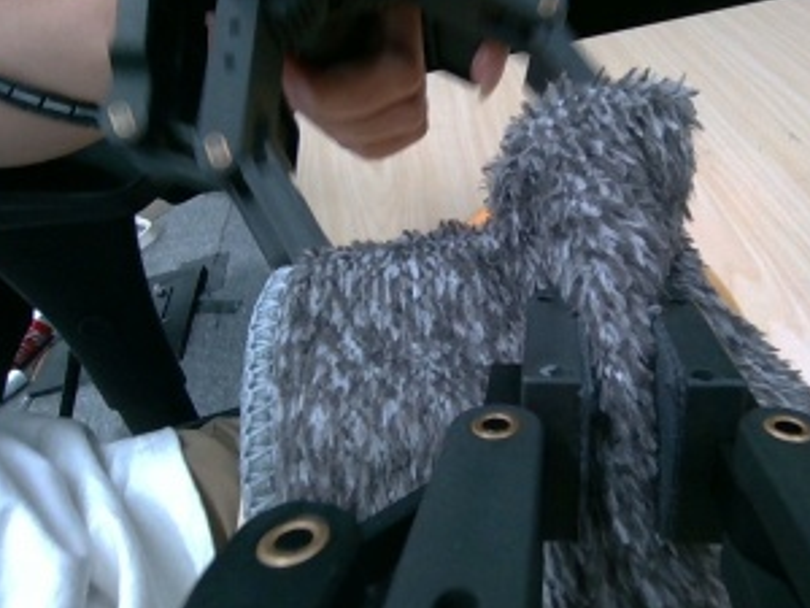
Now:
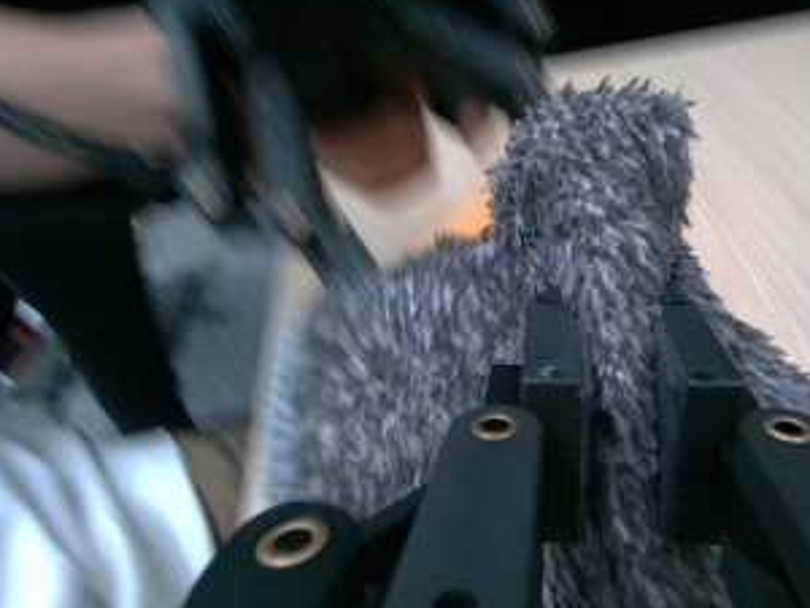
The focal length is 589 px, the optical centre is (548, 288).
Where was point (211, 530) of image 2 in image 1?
[211, 522]
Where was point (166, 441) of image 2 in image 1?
[165, 431]
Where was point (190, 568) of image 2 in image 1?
[191, 562]
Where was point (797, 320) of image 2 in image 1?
[798, 296]
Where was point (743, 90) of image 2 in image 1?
[743, 62]
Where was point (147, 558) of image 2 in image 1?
[147, 550]
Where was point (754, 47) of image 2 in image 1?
[754, 17]
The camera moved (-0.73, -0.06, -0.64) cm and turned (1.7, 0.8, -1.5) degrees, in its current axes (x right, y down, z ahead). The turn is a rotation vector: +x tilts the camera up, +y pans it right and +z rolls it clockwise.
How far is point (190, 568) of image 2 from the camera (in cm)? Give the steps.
Match in image 1: (191, 562)
Lens distortion: small
Corrected for the turn = (191, 562) rotated by (-1.7, -0.8, 1.5) degrees = (167, 576)
Disparity in x = 167 - 190 = -23 px
Pixels from centre = 167 - 548 = -381 px
Depth = (focal length · move right - pixels from centre · move ahead) / disparity = (589 · (-0.73) - (-381) · (-0.64)) / (-23) = (-429.97 - 243.84) / (-23) = -673.81 / (-23) = 29.3 cm
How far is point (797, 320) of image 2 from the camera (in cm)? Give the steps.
Match in image 1: (798, 296)
Lens distortion: small
Corrected for the turn = (798, 296) rotated by (-1.7, -0.8, 1.5) degrees = (788, 320)
Disparity in x = 788 - 797 = -9 px, too small to triangulate
Estimated depth ≈ 29.6 cm
